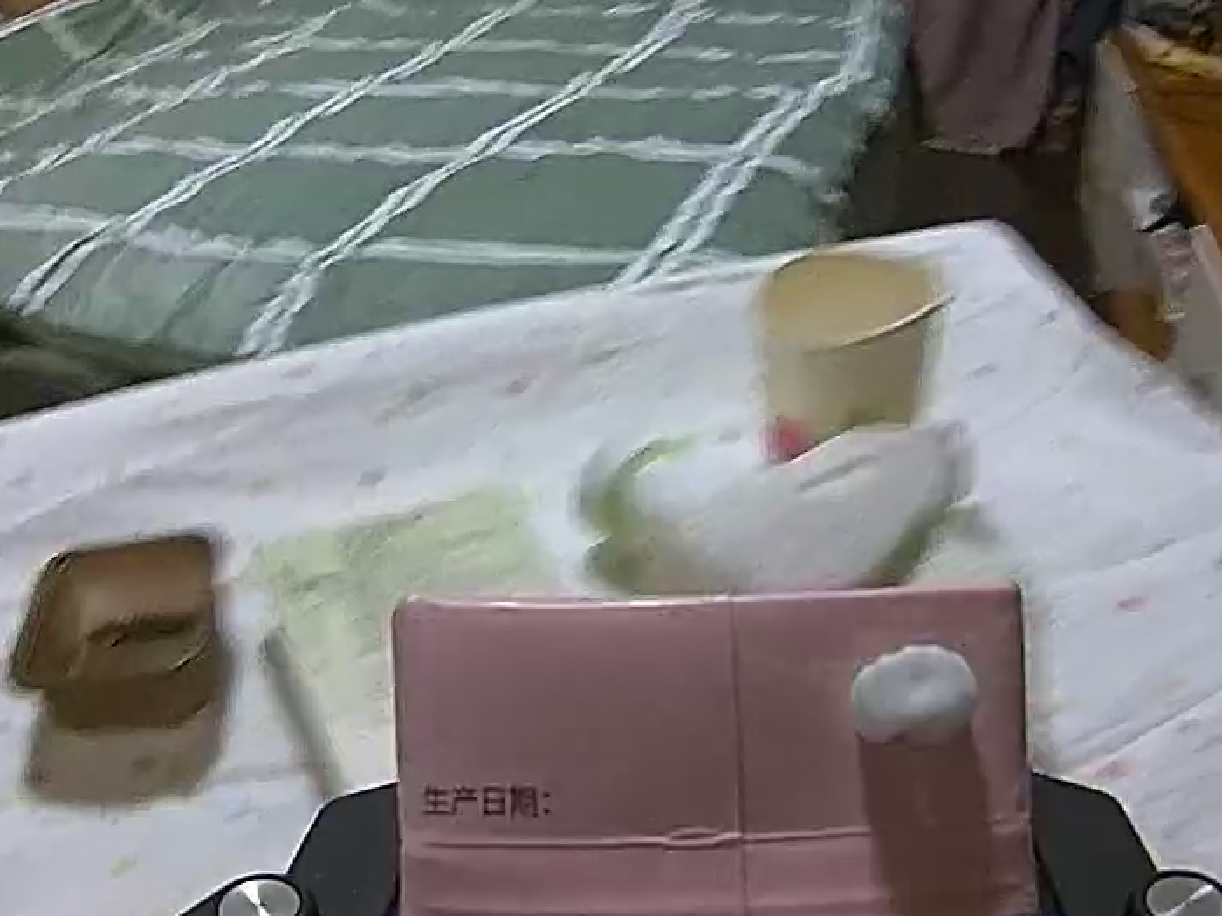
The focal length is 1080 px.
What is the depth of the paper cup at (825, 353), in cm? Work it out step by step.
Actual size ≈ 5.7 cm
Endpoints: (762, 358), (931, 345)
Apparent size = √((931 - 762)² + (358 - 345)²) = 169 px
Distance = focal length · actual size / apparent size = 1080 · 5.7 / 169 = 36.4 cm
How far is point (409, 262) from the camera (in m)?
0.98
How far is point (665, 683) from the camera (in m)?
0.08
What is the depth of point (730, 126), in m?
1.25
